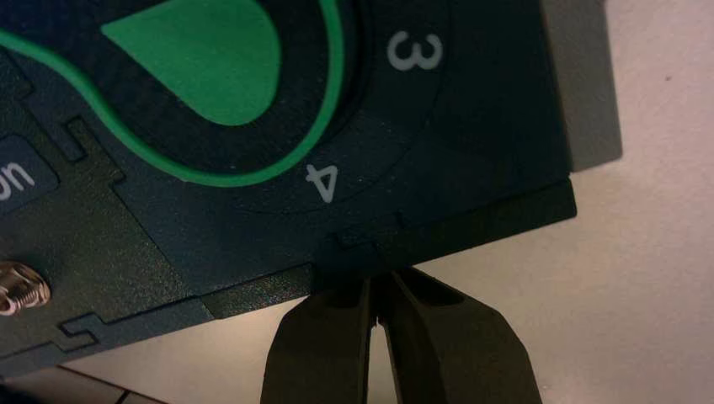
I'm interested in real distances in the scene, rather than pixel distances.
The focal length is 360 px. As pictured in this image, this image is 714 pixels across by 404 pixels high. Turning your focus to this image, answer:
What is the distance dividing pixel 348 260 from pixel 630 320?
0.192 meters

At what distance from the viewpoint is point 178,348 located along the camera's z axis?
0.247 m

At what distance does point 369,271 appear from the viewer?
0.099 m

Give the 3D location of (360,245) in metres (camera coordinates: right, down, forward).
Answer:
(0.001, 0.012, 0.095)

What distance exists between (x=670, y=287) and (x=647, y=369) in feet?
0.213

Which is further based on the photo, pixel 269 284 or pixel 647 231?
pixel 647 231

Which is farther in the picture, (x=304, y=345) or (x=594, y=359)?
(x=594, y=359)

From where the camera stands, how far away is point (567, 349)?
0.699ft

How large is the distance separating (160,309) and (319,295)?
0.181 ft

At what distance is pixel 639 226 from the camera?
0.557 ft

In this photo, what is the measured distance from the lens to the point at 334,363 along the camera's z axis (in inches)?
2.74

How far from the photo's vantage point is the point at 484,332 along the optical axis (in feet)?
0.244

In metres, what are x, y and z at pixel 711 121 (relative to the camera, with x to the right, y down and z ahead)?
(0.145, -0.032, 0.144)

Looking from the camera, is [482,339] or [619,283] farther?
[619,283]

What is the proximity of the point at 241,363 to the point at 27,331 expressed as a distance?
0.144 meters

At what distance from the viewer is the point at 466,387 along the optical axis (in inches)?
2.71

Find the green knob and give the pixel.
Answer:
[210, 58]

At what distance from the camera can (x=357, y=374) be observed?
2.70 inches
